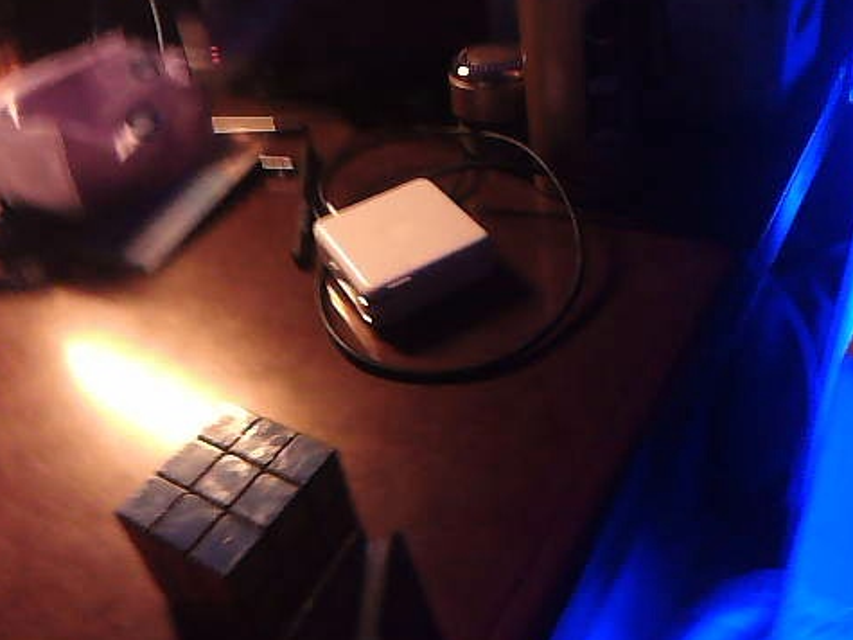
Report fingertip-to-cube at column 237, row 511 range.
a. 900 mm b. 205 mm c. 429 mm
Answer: b
